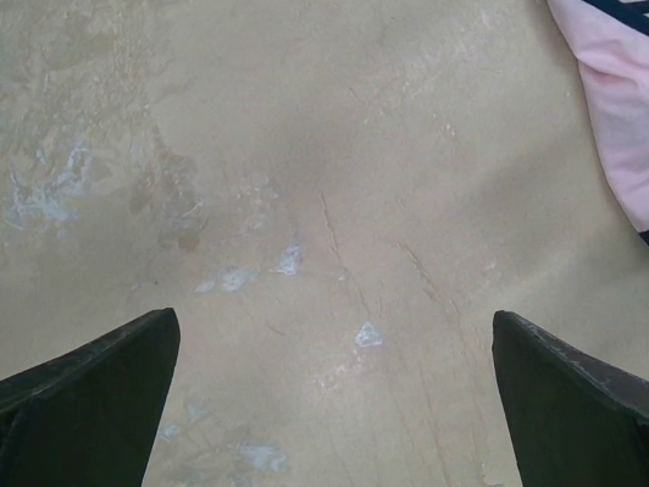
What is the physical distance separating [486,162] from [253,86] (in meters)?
0.146

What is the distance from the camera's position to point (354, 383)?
1.127 ft

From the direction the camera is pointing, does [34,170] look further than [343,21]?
Yes

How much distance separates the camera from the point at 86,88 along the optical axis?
310mm

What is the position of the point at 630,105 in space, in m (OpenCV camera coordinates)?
(0.184, -0.083, 0.301)

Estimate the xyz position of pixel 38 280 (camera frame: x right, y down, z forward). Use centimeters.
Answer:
(-17.5, 2.2, 33.4)

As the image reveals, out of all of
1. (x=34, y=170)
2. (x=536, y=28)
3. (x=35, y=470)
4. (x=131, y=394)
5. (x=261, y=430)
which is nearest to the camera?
(x=35, y=470)

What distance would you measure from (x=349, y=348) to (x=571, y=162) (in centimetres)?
18.0

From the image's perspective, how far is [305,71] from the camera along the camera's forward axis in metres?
0.304

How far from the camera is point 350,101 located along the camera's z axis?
1.008ft

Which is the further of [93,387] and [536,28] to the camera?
[536,28]

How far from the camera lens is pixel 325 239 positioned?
324 mm

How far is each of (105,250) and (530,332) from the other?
279 millimetres

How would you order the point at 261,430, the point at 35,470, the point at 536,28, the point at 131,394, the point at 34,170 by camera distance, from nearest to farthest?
the point at 35,470
the point at 131,394
the point at 536,28
the point at 34,170
the point at 261,430

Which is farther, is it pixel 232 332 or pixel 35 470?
pixel 232 332

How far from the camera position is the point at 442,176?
31.5cm

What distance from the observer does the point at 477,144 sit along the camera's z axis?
0.310 metres

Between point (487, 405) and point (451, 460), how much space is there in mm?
46

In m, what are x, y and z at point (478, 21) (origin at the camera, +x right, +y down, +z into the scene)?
(0.090, -0.129, 0.296)

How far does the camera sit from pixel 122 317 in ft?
1.107

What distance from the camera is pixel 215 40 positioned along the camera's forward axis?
30.2 cm

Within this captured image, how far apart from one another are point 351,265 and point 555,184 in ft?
0.443

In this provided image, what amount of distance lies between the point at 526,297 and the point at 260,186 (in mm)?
181
